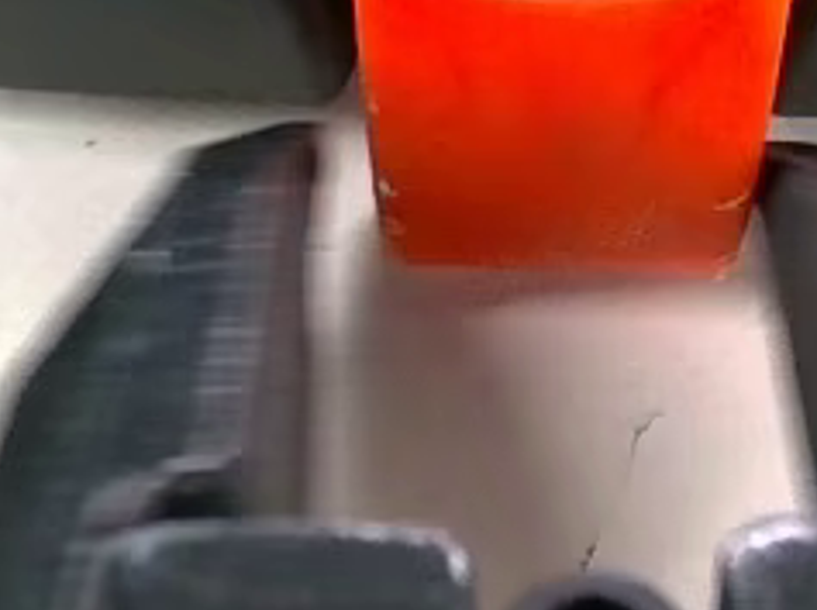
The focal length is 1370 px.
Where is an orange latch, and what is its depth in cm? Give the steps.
Position in the image: (573, 53)
Edge pixels: (358, 18), (792, 27)
Apparent span = sqrt((792 - 358)^2 + (27 - 18)^2) = 434 px
Actual span: about 2.6 cm
Depth = focal length * actual span / apparent span = 1370 * 2.6 / 434 = 8.2 cm
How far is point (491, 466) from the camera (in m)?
0.105
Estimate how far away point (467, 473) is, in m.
0.105
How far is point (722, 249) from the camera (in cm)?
10.4
